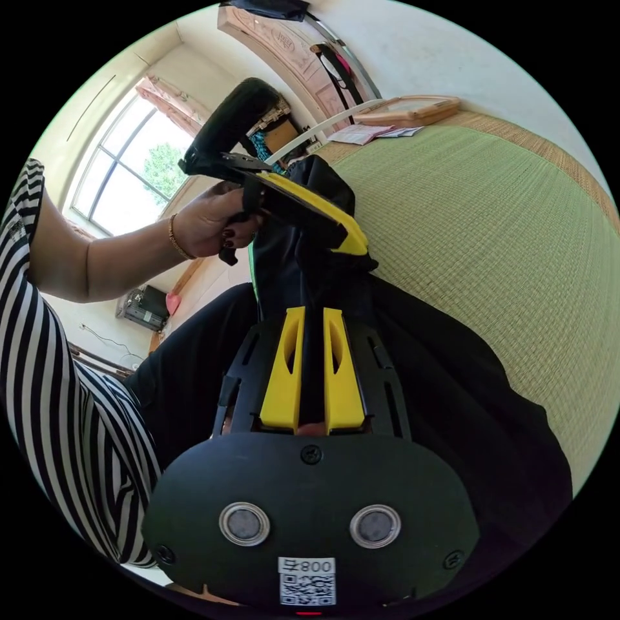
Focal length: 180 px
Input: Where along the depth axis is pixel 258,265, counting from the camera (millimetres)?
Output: 283 millimetres
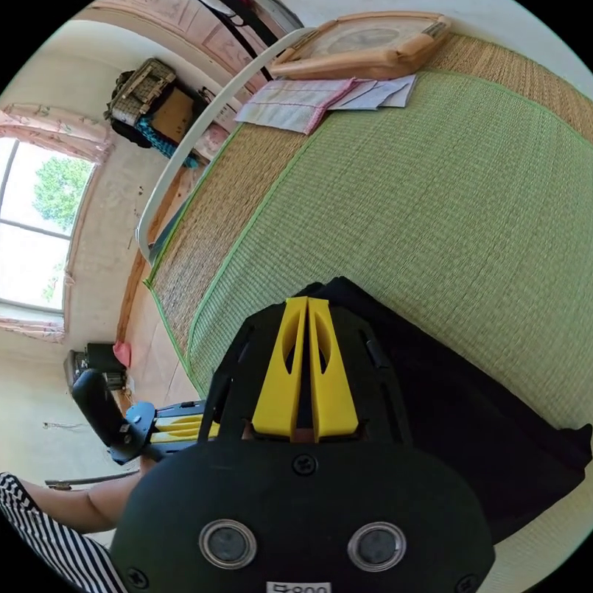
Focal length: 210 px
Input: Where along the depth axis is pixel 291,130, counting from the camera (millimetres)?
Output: 284 millimetres
